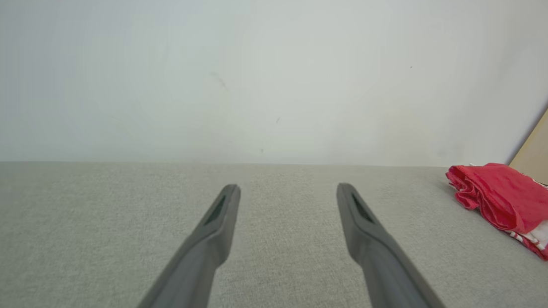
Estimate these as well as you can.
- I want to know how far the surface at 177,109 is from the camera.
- 550 millimetres
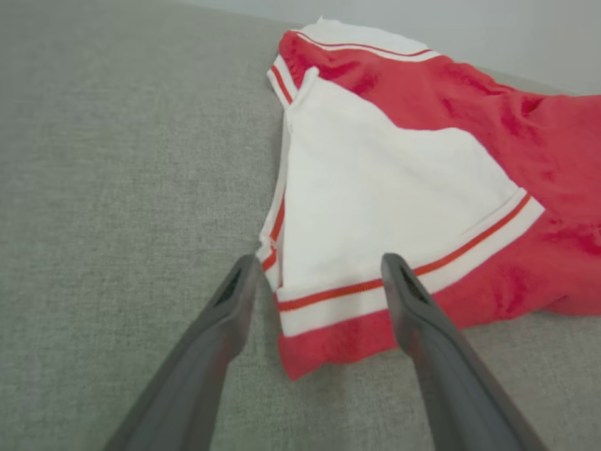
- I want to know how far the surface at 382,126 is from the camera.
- 168 millimetres
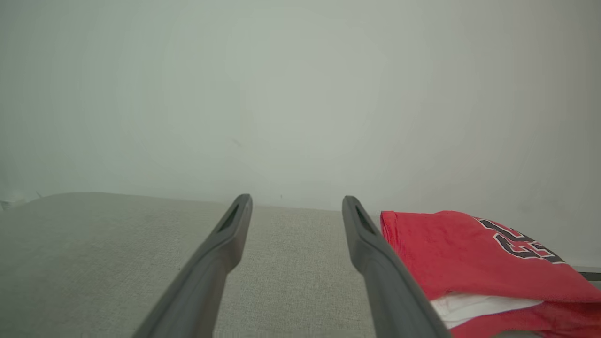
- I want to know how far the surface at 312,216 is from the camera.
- 433 millimetres
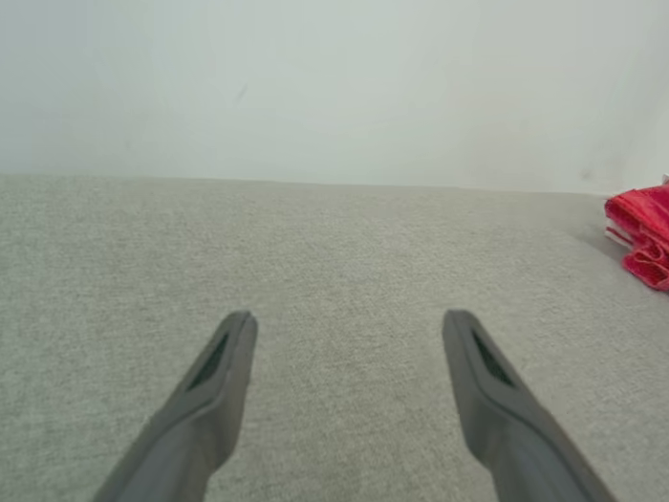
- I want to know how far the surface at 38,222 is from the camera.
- 211 millimetres
